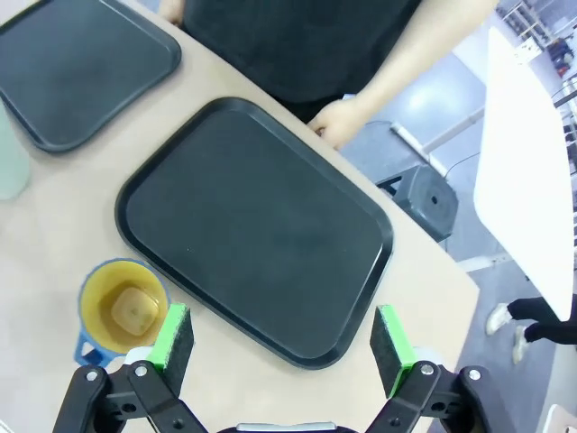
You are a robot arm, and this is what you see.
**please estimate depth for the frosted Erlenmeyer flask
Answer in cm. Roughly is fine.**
Frosted Erlenmeyer flask not found

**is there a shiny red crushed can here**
No

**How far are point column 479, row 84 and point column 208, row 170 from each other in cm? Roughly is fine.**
299

